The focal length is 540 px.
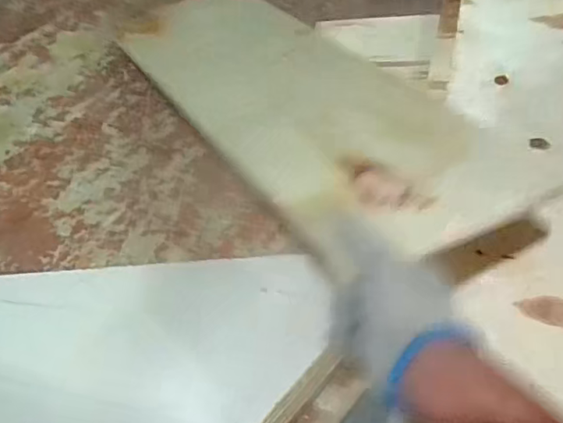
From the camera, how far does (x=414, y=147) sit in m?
0.522

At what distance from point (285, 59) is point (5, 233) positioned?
420mm

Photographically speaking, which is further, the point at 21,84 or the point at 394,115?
the point at 21,84

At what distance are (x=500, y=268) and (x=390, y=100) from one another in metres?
0.215

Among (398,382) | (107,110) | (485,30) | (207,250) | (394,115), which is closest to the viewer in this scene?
(398,382)

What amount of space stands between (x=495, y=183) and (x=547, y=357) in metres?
0.200

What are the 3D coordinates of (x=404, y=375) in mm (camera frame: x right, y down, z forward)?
(75, 101, 337)

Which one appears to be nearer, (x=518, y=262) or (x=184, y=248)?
(x=518, y=262)

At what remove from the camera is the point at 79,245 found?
66.1 centimetres

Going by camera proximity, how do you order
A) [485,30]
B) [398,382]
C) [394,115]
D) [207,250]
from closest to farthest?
[398,382] < [394,115] < [207,250] < [485,30]

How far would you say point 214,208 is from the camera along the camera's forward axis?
684mm

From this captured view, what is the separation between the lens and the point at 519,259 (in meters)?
0.596

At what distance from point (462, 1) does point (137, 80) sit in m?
0.477

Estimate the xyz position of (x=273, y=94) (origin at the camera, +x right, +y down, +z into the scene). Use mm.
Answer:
(-10, -135, 626)

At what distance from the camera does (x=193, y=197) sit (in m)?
0.695

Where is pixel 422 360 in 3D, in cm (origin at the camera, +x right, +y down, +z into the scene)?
(8.5, 9.0, 33.1)

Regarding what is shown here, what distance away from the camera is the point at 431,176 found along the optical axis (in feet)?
1.606

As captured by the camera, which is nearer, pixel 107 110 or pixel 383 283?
pixel 383 283

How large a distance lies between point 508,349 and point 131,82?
2.068 ft

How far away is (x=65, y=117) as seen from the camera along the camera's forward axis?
789 millimetres

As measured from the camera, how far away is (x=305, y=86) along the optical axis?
0.637 meters

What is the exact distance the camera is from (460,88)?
69.6cm
